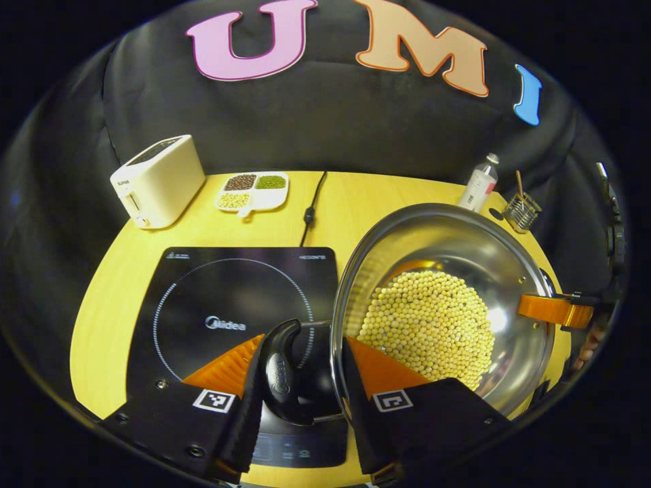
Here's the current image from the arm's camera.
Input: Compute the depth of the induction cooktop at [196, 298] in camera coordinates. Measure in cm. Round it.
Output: It's about 21 centimetres away.
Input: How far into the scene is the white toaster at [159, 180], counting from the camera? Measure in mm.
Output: 287 millimetres from the camera.
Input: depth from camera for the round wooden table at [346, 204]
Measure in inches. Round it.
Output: Approximately 17 inches.
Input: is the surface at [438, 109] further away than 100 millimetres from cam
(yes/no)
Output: yes
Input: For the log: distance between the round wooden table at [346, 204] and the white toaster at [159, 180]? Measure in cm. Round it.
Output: Around 37 centimetres.
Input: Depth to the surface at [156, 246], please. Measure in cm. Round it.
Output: It's roughly 32 centimetres from the lens.
